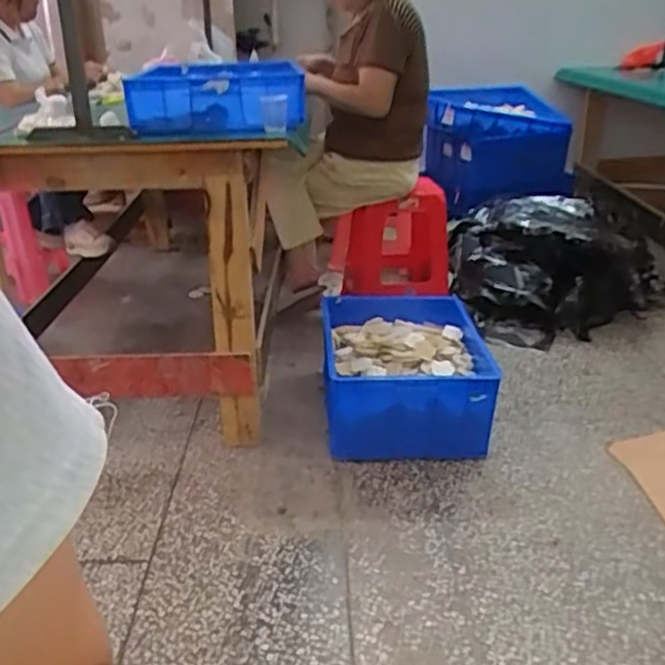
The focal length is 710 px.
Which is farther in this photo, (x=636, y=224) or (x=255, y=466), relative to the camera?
(x=636, y=224)

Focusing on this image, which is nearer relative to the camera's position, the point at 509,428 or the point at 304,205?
the point at 509,428

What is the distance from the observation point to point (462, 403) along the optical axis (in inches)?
63.14

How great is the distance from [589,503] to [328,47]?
168.5 centimetres

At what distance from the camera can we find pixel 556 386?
2.028m

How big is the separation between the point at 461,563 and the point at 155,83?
1135mm

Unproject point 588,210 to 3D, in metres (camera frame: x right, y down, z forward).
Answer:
(0.940, -0.446, 2.591)

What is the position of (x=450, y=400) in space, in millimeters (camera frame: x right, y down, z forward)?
(267, 155, 1601)

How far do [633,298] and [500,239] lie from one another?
1.611 feet

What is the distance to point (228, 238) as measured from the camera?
4.857ft

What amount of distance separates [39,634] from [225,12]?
8.467 ft

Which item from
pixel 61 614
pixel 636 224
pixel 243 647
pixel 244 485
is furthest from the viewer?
pixel 636 224

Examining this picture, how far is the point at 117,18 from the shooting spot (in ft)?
8.542

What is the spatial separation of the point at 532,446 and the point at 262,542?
2.395 ft

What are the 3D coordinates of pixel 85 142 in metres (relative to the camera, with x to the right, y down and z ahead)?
(-0.488, -0.376, 1.395)

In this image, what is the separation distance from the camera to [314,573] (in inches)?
52.79

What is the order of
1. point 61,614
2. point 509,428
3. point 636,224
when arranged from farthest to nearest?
point 636,224
point 509,428
point 61,614

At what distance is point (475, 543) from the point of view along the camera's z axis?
1.422m

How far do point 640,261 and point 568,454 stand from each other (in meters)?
1.076

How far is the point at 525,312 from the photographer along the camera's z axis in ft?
7.609

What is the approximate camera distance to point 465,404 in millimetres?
1601

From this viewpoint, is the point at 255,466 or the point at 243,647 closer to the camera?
the point at 243,647

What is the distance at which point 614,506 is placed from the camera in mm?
1531
